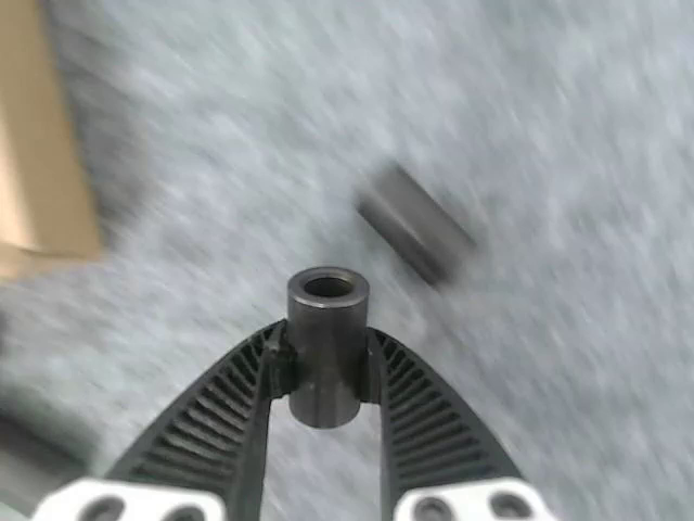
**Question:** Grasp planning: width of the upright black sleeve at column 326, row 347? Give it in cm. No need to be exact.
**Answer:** Looks like 2 centimeters.

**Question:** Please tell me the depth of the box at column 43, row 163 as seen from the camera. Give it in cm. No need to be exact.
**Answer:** The box at column 43, row 163 sits about 13 centimeters away.

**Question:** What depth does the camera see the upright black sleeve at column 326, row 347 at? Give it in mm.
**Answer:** 112 millimeters from the camera.

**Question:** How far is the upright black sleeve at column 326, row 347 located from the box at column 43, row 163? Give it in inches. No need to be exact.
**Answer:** Just about 4 inches.

